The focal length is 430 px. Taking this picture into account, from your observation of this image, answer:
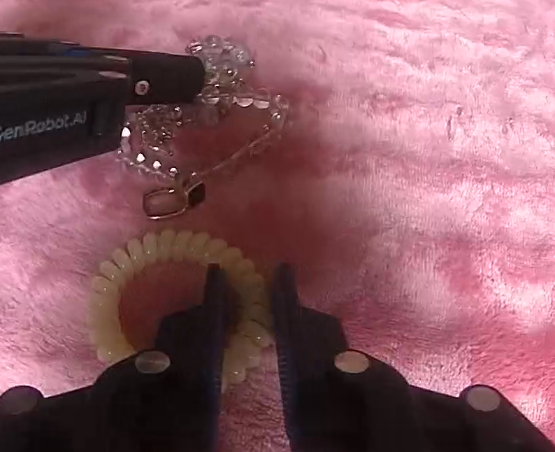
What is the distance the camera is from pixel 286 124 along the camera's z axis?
6.58 inches

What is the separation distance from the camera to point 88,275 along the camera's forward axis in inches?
5.19

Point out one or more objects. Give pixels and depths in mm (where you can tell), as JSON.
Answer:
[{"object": "cream spiral hair tie", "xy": [154, 281]}, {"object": "pink bedspread", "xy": [532, 140], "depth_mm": 162}]

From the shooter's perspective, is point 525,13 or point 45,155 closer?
point 45,155

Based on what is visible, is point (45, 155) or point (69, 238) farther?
point (69, 238)

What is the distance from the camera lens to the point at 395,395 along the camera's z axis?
0.246 feet

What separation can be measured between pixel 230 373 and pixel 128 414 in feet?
0.165

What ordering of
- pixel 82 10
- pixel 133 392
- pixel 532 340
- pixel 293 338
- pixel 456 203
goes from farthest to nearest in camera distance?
pixel 82 10 > pixel 456 203 > pixel 532 340 > pixel 293 338 > pixel 133 392

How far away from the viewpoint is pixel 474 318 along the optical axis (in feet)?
0.410

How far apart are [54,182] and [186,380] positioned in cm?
10.9

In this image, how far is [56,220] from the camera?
0.468 ft

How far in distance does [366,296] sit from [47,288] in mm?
103

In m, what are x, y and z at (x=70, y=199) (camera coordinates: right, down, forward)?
(-0.077, -0.008, 0.148)

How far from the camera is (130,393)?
0.072 m

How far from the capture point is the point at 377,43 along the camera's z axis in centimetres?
19.5

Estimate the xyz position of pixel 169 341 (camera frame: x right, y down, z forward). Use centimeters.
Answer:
(-2.3, 2.6, 9.1)

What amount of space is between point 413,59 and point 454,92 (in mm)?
27

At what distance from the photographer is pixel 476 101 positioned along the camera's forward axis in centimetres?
17.4
